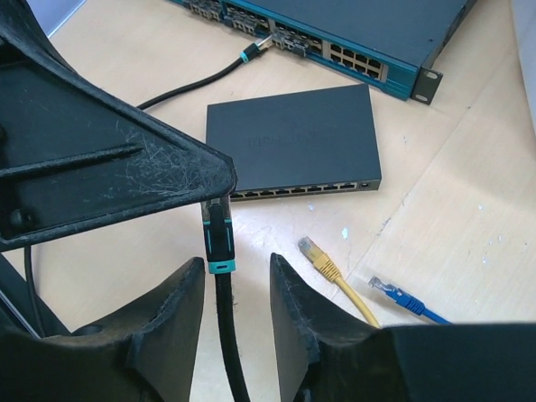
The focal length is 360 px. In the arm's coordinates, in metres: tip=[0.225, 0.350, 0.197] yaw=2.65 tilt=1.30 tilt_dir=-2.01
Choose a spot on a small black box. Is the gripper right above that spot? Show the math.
Small black box: at (304, 143)
Spot straight below the gripper: (236, 264)
Offset right in the picture ≈ 0.028 m
Offset up in the picture ≈ 0.150 m
Picture right, in the arm's axes = (cos(yaw), sin(yaw)) = (cos(2.65), sin(2.65)) = (-0.882, 0.472)
Picture up, in the arm's axes = (-sin(yaw), cos(yaw)) = (-0.472, -0.882)
Move = offset right · picture right + offset up · picture up = 0.028 · (-0.882, 0.472) + 0.150 · (-0.472, -0.882) = (-0.095, -0.119) m
New position = tip + move = (0.225, 0.350) + (-0.095, -0.119) = (0.130, 0.231) m
Length of the move = √((-0.095)² + (-0.119)²) = 0.152 m
Lined up (within 0.02 m)? 0.152 ≥ 0.02, so no
